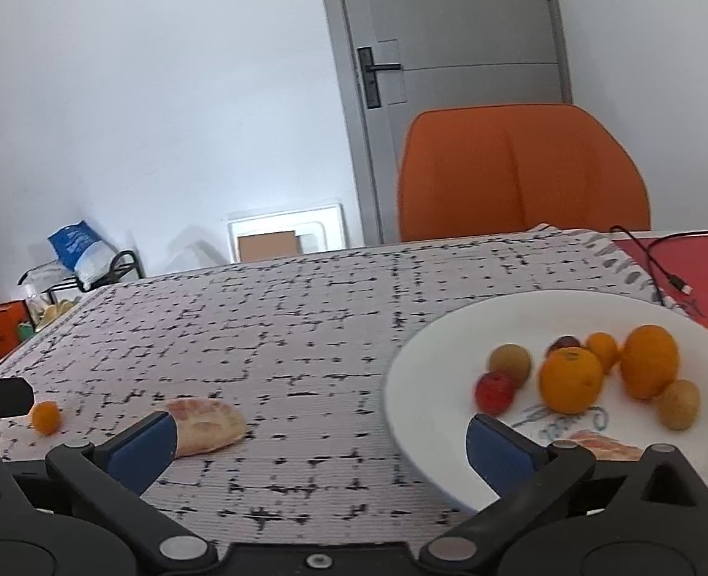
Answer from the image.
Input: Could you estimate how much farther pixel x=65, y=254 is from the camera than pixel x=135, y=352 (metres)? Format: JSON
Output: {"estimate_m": 1.30}
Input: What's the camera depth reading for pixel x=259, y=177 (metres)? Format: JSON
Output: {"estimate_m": 1.76}
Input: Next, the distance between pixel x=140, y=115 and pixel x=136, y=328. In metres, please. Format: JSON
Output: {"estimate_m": 1.59}
